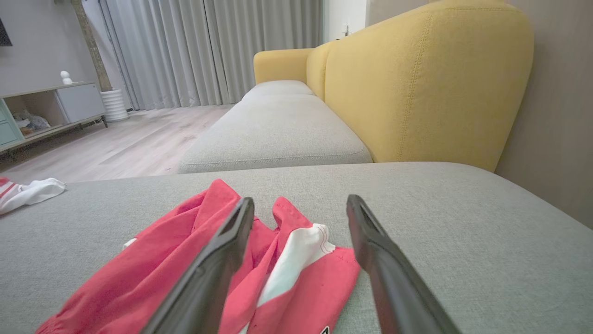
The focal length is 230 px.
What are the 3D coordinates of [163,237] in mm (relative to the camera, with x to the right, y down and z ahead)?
(-122, 48, 208)

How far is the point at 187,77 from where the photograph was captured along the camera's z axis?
3.35m

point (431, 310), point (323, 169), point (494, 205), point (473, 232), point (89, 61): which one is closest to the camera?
point (431, 310)

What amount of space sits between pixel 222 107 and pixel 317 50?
1907 millimetres

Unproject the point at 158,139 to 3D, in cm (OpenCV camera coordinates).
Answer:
(-123.3, -41.3, 202.4)

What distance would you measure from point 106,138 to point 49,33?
131.9 cm

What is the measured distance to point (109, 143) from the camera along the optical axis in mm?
2029

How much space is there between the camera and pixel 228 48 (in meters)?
3.23

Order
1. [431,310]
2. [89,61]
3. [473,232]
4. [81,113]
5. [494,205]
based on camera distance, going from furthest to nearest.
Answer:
[89,61] > [81,113] > [494,205] > [473,232] > [431,310]

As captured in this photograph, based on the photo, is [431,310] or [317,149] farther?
[317,149]

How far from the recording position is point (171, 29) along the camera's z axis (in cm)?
305.8

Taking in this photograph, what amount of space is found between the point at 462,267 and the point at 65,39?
3859 mm

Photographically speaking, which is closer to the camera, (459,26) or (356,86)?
(459,26)

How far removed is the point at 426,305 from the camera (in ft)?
0.19

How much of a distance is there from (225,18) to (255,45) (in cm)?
49.8

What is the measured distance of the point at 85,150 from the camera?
74.57 inches

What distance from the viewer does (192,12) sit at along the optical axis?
2987 mm

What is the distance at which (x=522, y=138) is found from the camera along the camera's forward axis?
0.54 metres

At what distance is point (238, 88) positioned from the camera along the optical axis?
347.5 cm

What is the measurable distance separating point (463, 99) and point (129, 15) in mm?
4147

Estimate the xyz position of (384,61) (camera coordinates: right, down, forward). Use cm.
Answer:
(23.0, -32.7, 59.4)

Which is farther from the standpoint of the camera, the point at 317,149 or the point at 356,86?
the point at 356,86

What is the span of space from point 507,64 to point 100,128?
3474mm
